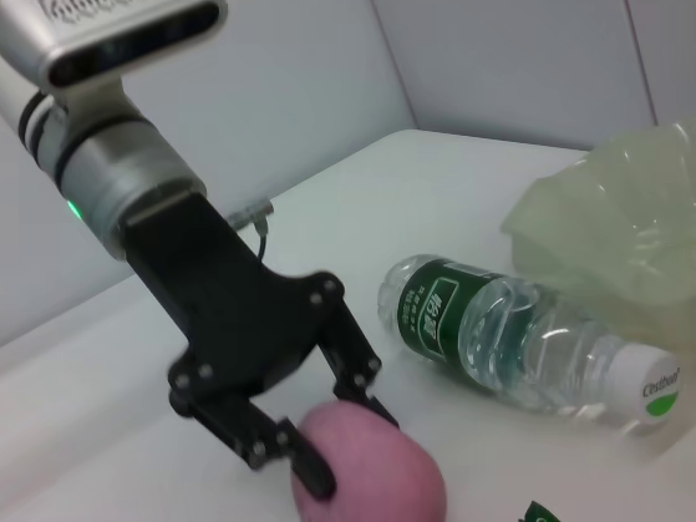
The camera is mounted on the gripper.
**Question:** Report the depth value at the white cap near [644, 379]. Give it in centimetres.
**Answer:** 31.5 centimetres

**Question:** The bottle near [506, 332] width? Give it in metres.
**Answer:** 0.060 metres

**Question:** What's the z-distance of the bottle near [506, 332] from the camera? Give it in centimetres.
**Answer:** 36.7 centimetres

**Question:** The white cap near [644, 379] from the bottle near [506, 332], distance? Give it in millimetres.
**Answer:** 68 millimetres

